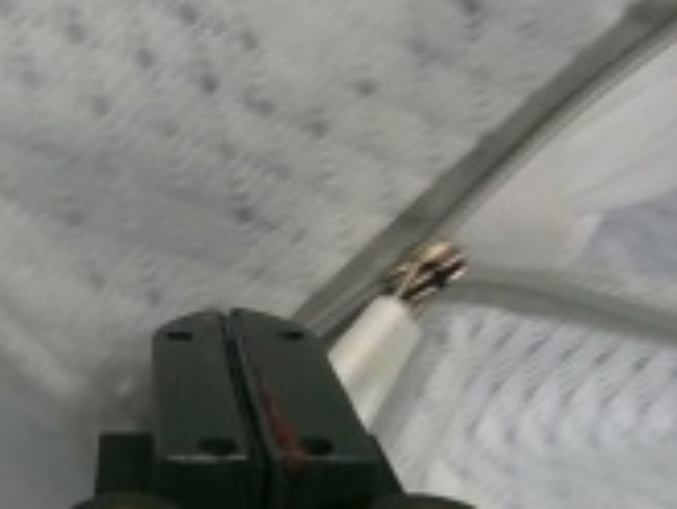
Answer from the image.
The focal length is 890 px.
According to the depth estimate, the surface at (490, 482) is 5 inches from the camera.
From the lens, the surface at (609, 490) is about 5 inches away.
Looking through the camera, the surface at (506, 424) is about 5 inches away.
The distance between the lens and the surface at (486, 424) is 5 inches.
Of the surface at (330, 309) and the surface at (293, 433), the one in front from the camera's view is the surface at (293, 433).
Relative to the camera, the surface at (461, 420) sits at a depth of 5 inches.
